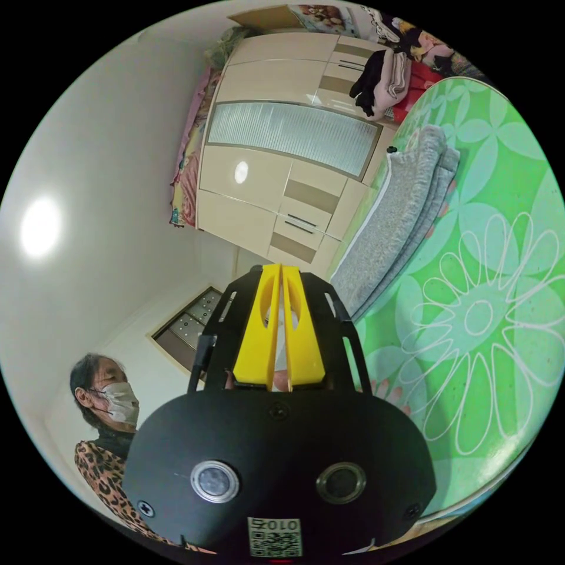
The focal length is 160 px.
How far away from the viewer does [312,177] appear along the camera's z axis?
1.002 metres

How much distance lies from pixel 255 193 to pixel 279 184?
23.6cm

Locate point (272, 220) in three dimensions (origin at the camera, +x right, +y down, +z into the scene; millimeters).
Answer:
(-90, -570, 1317)

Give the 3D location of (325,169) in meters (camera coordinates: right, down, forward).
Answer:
(0.289, -0.810, 0.938)

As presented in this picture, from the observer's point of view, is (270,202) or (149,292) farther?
(149,292)

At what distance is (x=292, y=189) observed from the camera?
3.629ft

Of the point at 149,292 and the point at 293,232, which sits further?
the point at 149,292

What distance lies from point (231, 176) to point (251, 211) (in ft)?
1.247

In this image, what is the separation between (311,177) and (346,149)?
32.2 cm

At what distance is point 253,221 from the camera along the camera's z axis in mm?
1395

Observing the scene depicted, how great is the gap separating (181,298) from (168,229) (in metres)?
1.227

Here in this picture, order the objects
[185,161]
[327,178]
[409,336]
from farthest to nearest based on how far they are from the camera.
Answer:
[185,161]
[327,178]
[409,336]

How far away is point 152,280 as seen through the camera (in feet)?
7.014

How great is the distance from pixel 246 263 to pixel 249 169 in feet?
5.494

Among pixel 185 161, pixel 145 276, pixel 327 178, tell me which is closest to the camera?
pixel 327 178

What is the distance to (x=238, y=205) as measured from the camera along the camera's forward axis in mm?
1360

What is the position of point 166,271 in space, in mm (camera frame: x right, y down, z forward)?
(-1957, -292, 2360)

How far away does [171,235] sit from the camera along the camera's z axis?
6.841 ft

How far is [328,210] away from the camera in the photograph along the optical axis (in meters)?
1.089

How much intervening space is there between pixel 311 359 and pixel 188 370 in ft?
8.144

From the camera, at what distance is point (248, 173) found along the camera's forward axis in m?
1.157

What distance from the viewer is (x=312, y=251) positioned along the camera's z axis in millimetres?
1318

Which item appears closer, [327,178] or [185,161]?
[327,178]
